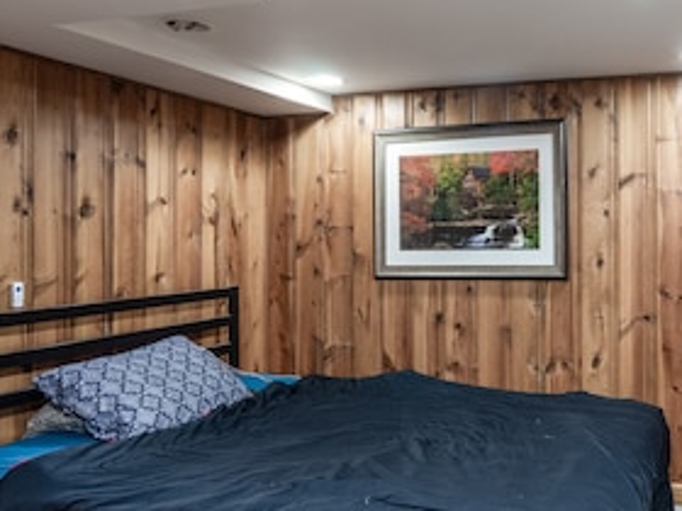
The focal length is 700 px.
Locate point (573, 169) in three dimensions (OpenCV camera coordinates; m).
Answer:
(1.25, -0.46, 3.55)

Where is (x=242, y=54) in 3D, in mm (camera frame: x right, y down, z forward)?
(-426, -945, 3410)

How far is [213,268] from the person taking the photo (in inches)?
163

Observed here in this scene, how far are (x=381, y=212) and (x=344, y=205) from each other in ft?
0.85

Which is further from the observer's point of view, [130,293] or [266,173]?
[266,173]

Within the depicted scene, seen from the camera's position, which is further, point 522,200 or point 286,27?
point 522,200

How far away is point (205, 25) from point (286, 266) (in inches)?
71.0

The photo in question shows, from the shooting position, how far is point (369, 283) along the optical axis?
4.19 metres

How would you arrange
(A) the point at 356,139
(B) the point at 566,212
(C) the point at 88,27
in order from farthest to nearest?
(A) the point at 356,139 → (B) the point at 566,212 → (C) the point at 88,27

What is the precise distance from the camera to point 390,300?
13.5 feet

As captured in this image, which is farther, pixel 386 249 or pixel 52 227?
pixel 386 249

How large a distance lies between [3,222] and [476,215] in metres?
2.15

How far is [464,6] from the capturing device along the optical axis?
2506 mm

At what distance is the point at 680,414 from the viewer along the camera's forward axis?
333 cm

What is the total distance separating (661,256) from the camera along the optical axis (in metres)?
3.34

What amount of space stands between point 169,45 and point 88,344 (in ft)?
4.40

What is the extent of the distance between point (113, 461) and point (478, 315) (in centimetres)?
197

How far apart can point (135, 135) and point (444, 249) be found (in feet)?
5.45

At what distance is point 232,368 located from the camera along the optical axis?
3.86 m

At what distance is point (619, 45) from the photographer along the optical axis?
9.43 feet

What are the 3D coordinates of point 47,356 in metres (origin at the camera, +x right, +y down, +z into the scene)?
(-1.13, 0.40, 3.21)

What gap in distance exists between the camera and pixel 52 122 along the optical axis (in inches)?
129

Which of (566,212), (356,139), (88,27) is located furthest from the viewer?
(356,139)
